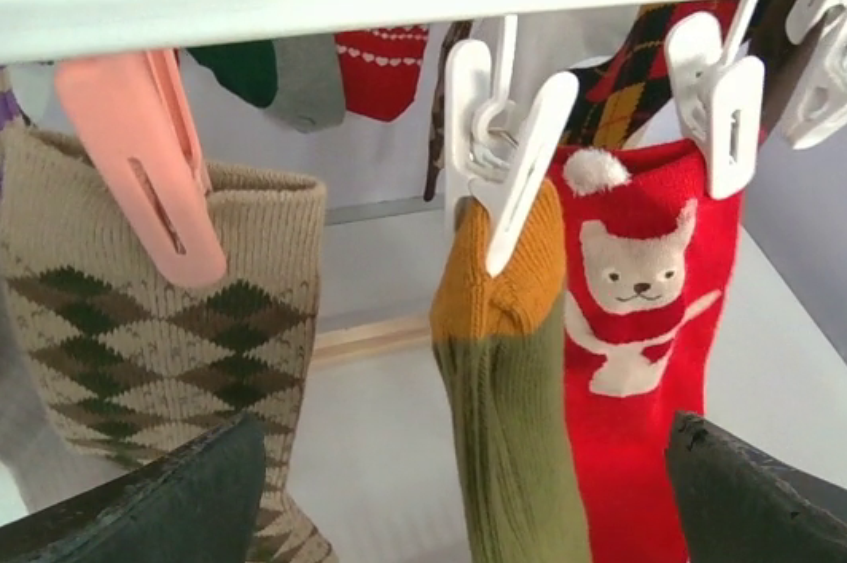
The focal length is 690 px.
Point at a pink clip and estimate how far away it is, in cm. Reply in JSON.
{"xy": [156, 175], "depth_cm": 13.2}
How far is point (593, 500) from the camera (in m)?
0.293
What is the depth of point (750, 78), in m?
0.172
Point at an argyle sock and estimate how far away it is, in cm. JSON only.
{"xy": [161, 358], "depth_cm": 17.8}
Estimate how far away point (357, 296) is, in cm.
65.3
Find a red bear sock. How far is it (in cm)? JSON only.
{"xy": [653, 236], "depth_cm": 20.6}
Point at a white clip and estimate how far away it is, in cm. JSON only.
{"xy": [836, 93], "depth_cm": 21.9}
